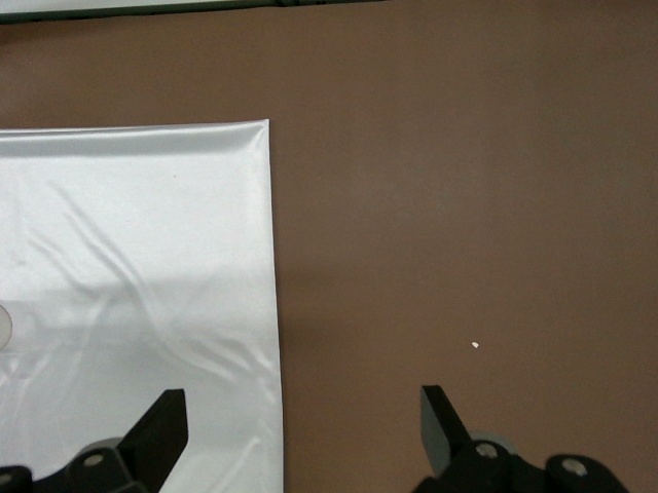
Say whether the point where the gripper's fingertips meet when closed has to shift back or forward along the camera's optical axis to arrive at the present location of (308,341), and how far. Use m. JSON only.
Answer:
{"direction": "forward", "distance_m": 0.450}

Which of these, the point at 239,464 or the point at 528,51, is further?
the point at 239,464

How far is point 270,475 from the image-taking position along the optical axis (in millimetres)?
625

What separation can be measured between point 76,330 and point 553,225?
2.470 ft

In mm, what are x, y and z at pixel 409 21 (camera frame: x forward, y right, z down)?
(582, 116, -335)

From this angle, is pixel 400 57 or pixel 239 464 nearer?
pixel 400 57

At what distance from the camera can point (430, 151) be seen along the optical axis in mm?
592

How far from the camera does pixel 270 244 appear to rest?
1.986 ft

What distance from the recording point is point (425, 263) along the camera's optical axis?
60.2 cm

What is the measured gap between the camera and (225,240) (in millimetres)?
607

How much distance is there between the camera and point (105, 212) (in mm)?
609

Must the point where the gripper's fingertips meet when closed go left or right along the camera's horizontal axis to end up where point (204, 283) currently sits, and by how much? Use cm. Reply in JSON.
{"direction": "left", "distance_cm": 18.5}

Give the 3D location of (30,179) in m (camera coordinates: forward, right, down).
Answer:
(0.608, -0.465, -0.107)

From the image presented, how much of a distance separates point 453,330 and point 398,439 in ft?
0.63

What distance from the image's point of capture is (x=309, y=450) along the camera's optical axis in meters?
0.62

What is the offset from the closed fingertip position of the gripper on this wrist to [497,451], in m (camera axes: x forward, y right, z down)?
(-0.062, 0.054, -0.007)

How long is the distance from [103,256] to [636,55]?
85.3 cm

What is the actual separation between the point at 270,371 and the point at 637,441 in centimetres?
57.7

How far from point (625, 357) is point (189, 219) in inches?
27.54

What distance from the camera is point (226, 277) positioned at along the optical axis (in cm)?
61.0

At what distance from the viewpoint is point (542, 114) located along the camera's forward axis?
0.58m

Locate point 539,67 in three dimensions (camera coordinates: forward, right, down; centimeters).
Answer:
(58.1, 30.7, -26.7)

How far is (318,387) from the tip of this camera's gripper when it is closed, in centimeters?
48.0

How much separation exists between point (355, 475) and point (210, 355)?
29.6cm
